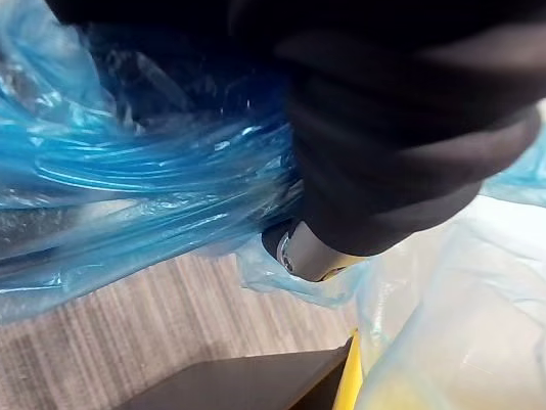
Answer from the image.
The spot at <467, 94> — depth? The distance from the camera to the spot at <467, 94> is 5.3cm.
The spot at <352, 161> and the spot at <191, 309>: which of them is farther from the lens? Checking the spot at <352, 161> against the spot at <191, 309>, the farther from the camera turns out to be the spot at <191, 309>.
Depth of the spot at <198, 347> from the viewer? In camera coordinates, the spot at <198, 347> has a depth of 66.8cm.
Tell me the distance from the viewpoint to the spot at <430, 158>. From where the picture was taken, the spot at <430, 158> is about 6.5cm away.
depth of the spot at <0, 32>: The distance between the camera and the spot at <0, 32> comes out to 11.7cm.
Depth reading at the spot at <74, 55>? The z-distance from the camera to the spot at <74, 55> is 12.0cm.
